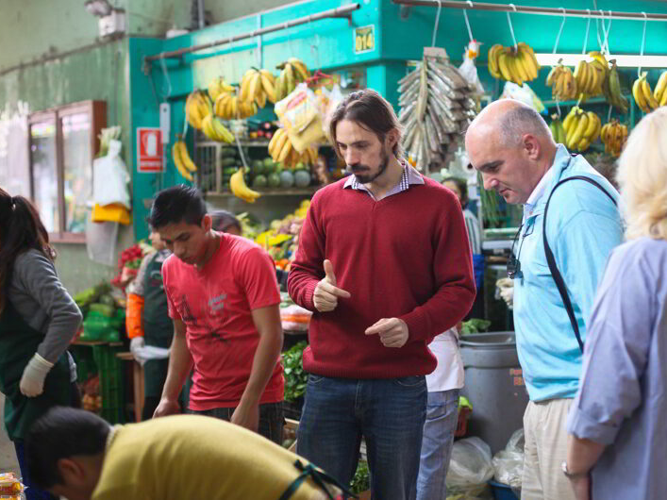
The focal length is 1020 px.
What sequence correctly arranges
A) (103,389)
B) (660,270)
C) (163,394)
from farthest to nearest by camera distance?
(103,389)
(163,394)
(660,270)

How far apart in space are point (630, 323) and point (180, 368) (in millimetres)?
2155

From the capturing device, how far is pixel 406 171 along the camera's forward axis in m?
3.14

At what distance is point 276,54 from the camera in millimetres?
7251

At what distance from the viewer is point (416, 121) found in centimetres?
565

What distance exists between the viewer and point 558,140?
683cm

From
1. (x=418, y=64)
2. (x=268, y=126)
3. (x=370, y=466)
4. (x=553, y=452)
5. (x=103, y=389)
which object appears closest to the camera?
(x=553, y=452)

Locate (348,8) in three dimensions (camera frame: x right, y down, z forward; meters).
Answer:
(0.09, -1.48, 6.28)

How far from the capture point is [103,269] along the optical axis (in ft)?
29.3

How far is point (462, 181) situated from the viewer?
7578 millimetres

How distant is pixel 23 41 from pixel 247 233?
13.8ft

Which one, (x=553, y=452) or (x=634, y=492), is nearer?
(x=634, y=492)

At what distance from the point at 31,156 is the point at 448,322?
26.0 feet

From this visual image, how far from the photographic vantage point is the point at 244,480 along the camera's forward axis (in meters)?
2.11

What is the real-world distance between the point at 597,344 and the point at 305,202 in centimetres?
566

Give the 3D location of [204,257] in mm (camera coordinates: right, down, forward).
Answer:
(-463, 25, 3640)

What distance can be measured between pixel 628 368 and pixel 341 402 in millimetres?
1200

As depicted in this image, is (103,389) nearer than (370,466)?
No

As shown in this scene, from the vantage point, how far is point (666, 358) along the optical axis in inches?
83.5

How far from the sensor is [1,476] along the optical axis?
316 centimetres

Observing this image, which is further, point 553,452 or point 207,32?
point 207,32

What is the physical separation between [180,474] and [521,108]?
1.38 meters

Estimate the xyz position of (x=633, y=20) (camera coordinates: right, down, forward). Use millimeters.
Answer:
(2134, -1637, 7390)
